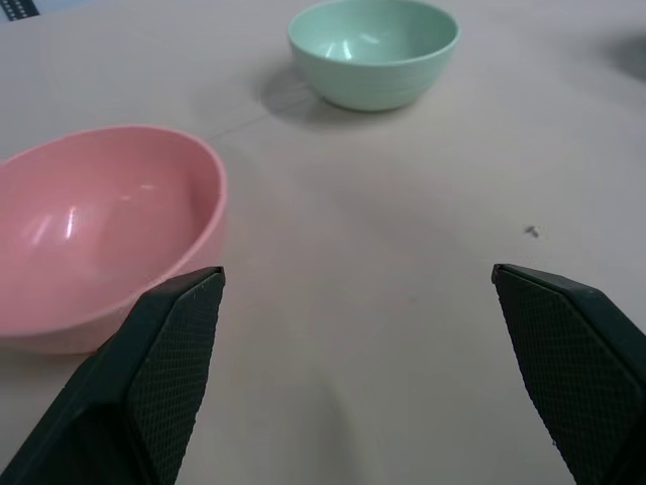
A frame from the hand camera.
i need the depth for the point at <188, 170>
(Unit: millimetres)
234
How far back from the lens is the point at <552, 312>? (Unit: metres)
0.077
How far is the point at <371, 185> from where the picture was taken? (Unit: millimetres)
263
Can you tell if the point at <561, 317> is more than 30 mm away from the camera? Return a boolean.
True
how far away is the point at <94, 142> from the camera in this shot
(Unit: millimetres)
242
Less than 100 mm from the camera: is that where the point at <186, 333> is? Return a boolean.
True
